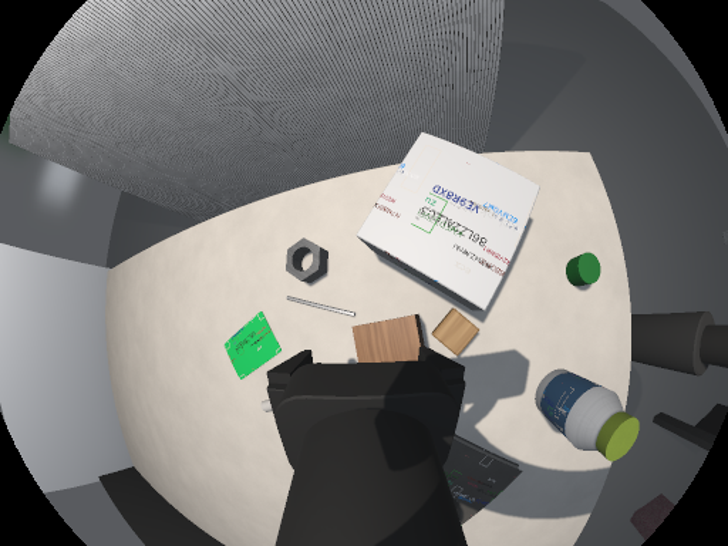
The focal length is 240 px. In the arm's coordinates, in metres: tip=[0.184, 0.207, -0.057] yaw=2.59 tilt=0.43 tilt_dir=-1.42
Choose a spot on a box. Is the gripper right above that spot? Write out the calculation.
Box: at (451, 219)
Going straight down, the gripper lands at: (372, 354)
Gap right in the picture: about 0.064 m
Gap up in the picture: about 0.094 m
Picture right, in the arm's axes = (cos(yaw), sin(yaw)) = (cos(2.59), sin(2.59)) = (-0.852, 0.524)
Picture up, in the arm's axes = (-sin(yaw), cos(yaw)) = (-0.524, -0.852)
Move = gap right * picture right + gap up * picture up = 0.064 * (-0.852, 0.524) + 0.094 * (-0.524, -0.852) = (-0.104, -0.047) m
New position = tip + move = (0.184, 0.207) + (-0.104, -0.047) = (0.080, 0.160) m
Distance to move = sqrt((-0.104)^2 + (-0.047)^2) = 0.114 m
Lined up (within 0.02 m)? 0.114 >= 0.02, so no
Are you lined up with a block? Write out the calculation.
Block: at (388, 340)
Going straight down, the gripper lands at: (372, 354)
Gap right in the picture: about 0.013 m
Gap up in the picture: about 0.011 m
Picture right, in the arm's axes = (cos(yaw), sin(yaw)) = (cos(2.59), sin(2.59)) = (-0.852, 0.524)
Picture up, in the arm's axes = (-sin(yaw), cos(yaw)) = (-0.524, -0.852)
Move = gap right * picture right + gap up * picture up = 0.013 * (-0.852, 0.524) + 0.011 * (-0.524, -0.852) = (-0.017, -0.003) m
New position = tip + move = (0.184, 0.207) + (-0.017, -0.003) = (0.167, 0.204) m
Distance to move = sqrt((-0.017)^2 + (-0.003)^2) = 0.017 m
Lined up (within 0.02 m)? 0.017 < 0.02, so yes
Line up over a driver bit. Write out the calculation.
Driver bit: at (322, 306)
Going straight down, the gripper lands at: (372, 354)
Gap right in the picture: about -0.063 m
Gap up in the picture: about 0.039 m
Picture right, in the arm's axes = (cos(yaw), sin(yaw)) = (cos(2.59), sin(2.59)) = (-0.852, 0.524)
Picture up, in the arm's axes = (-sin(yaw), cos(yaw)) = (-0.524, -0.852)
Move = gap right * picture right + gap up * picture up = -0.063 * (-0.852, 0.524) + 0.039 * (-0.524, -0.852) = (0.033, -0.066) m
New position = tip + move = (0.184, 0.207) + (0.033, -0.066) = (0.217, 0.141) m
Distance to move = sqrt(0.033^2 + (-0.066)^2) = 0.074 m
Lined up to begin with (within 0.02 m)? 0.074 >= 0.02, so no
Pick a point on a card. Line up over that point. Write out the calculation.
Card: at (252, 346)
Going straight down, the gripper lands at: (372, 354)
Gap right in the picture: about -0.161 m
Gap up in the picture: about -0.009 m (as if seen from straight overhead; perspective puts the point's pixel above the landing spot)
Picture right, in the arm's axes = (cos(yaw), sin(yaw)) = (cos(2.59), sin(2.59)) = (-0.852, 0.524)
Picture up, in the arm's axes = (-sin(yaw), cos(yaw)) = (-0.524, -0.852)
Move = gap right * picture right + gap up * picture up = -0.161 * (-0.852, 0.524) + (-0.009) * (-0.524, -0.852) = (0.142, -0.077) m
New position = tip + move = (0.184, 0.207) + (0.142, -0.077) = (0.326, 0.130) m
Distance to move = sqrt(0.142^2 + (-0.077)^2) = 0.162 m
Lined up to begin with (within 0.02 m)? 0.162 >= 0.02, so no
